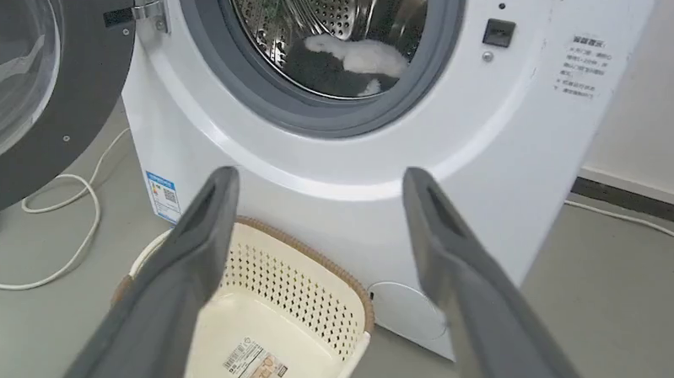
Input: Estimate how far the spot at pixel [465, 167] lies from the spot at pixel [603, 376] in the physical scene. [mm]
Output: 457
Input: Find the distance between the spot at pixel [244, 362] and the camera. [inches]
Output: 24.2
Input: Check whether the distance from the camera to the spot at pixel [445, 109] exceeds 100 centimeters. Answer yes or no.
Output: No
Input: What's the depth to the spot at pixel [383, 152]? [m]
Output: 0.480
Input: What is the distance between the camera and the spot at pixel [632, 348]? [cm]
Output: 68.4
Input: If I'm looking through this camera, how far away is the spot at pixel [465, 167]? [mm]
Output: 424
